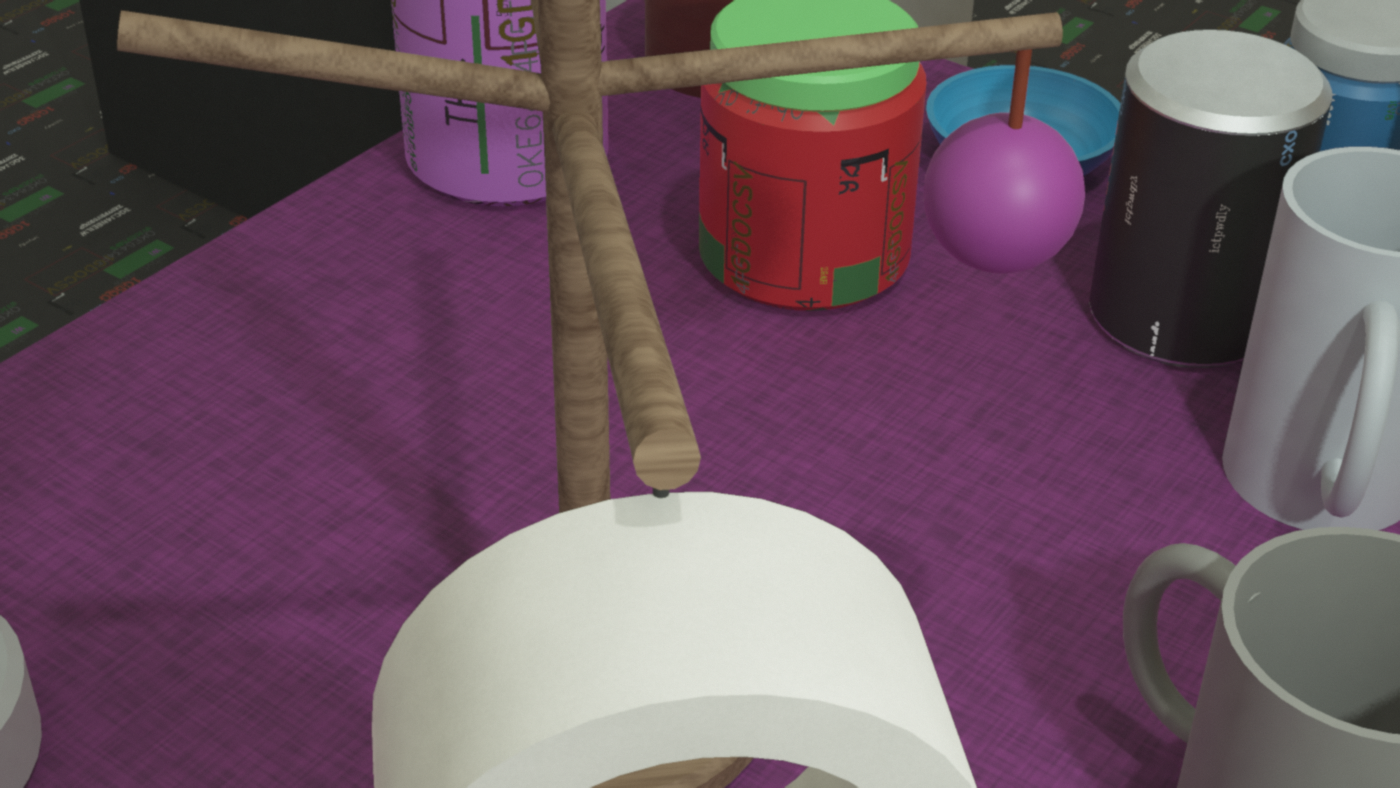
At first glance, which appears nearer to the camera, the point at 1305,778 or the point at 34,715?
the point at 1305,778

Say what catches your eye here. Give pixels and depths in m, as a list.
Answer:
- can (1200,190): 0.713 m
- ball (1003,193): 0.511 m

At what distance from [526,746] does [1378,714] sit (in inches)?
13.84

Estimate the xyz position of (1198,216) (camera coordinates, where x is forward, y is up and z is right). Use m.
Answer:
(0.720, 0.064, 0.181)

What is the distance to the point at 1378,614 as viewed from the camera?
0.554 metres

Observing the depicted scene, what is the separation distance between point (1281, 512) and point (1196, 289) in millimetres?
94

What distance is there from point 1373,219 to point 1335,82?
0.267 feet

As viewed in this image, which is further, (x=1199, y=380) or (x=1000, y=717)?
(x=1199, y=380)

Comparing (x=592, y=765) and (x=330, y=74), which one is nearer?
(x=592, y=765)

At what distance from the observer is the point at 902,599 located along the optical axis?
0.356 meters

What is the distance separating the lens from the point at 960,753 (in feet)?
1.088

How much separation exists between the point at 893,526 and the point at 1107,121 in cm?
27.5

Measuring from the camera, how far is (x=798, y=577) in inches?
13.00

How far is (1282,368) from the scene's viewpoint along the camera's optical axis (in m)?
0.664

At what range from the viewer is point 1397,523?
69.3 centimetres

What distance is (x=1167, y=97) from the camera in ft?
2.321

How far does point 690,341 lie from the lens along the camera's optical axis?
77.4 cm

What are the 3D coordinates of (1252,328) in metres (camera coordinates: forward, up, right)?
(0.683, 0.023, 0.190)
